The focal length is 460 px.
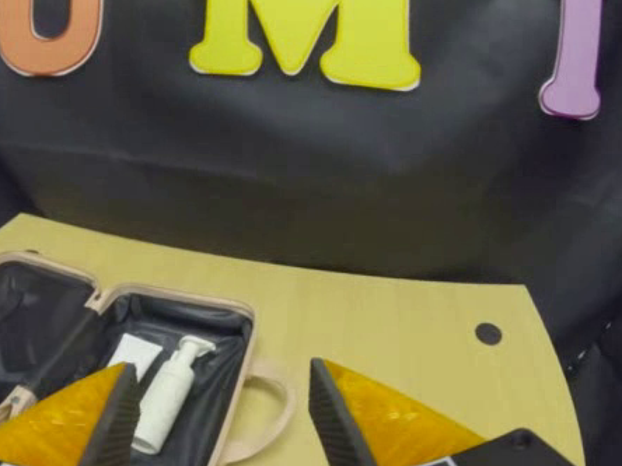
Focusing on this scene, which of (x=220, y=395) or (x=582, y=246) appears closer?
(x=220, y=395)

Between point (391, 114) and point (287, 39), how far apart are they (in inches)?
8.39

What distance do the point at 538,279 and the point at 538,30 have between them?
52.3 cm

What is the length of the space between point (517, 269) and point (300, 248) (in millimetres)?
432

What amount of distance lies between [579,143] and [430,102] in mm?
289

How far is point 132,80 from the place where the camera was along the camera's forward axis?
0.73m

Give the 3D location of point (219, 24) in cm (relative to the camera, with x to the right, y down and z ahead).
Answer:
(-13.6, -38.8, 67.1)

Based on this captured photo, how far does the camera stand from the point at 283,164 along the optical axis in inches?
30.84

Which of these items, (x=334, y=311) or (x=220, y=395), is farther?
(x=334, y=311)

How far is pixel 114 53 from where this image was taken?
28.05 inches

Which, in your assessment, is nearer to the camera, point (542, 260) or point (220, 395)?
point (220, 395)

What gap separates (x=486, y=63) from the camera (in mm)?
648

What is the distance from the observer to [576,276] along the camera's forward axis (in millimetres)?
832

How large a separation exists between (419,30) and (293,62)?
21.2 cm

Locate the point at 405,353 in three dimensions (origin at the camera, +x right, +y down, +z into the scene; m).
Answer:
(0.148, 0.202, 0.661)

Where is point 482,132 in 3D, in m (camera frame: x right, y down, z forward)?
(0.291, -0.181, 0.710)

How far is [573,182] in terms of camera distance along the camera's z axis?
734 mm

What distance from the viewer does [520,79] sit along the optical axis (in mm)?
648

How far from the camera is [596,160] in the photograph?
70.6 cm

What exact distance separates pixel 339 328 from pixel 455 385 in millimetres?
210

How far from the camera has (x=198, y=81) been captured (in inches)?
28.56
